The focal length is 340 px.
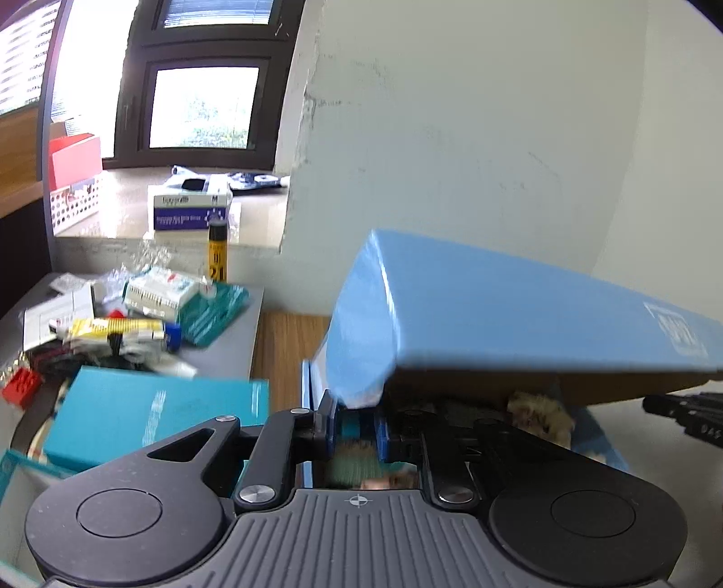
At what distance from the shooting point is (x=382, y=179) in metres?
0.447

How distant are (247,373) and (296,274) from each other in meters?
0.220

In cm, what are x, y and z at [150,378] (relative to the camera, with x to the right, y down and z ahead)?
(-15.9, 4.8, 21.8)

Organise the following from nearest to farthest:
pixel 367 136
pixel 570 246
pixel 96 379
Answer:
pixel 96 379 → pixel 367 136 → pixel 570 246

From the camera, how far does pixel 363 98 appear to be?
386 millimetres

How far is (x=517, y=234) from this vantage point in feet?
1.657

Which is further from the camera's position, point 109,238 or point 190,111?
point 190,111

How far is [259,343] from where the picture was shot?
421 millimetres

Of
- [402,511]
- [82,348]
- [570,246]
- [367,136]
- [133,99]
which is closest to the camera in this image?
[402,511]

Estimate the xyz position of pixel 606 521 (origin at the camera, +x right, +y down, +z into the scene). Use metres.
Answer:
(0.048, 0.040, 0.042)

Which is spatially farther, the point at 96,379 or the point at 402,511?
the point at 96,379

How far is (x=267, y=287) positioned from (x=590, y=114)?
0.627 meters

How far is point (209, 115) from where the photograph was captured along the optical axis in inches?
43.38

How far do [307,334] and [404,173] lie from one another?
264mm

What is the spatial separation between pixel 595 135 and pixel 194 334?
0.685 m

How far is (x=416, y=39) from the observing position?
0.341 meters

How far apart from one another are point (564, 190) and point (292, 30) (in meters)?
1.167

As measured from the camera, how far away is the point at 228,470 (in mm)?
76

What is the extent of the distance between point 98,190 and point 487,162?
74.4 cm

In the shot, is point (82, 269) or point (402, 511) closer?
point (402, 511)

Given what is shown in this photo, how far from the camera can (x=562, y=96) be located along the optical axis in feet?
1.252

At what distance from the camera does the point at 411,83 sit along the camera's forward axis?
1.239ft

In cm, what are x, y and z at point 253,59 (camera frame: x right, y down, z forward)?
(-41.1, -99.9, 99.1)
